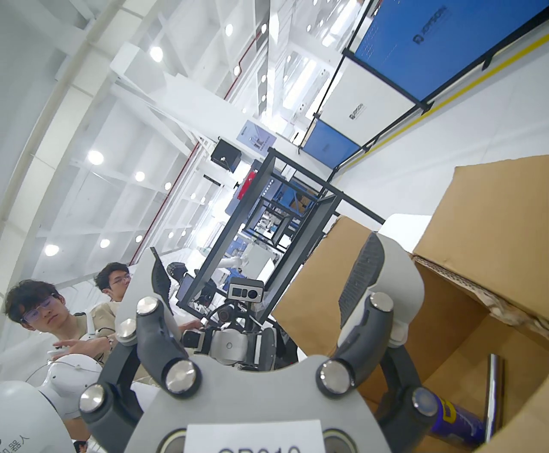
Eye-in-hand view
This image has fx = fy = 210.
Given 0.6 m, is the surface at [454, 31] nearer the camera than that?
Nope.

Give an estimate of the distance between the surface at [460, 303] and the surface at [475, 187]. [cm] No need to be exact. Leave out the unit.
18

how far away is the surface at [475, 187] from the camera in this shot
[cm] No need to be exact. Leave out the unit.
21

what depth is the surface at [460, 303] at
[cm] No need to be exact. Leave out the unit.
29

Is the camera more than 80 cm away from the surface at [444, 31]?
Yep.

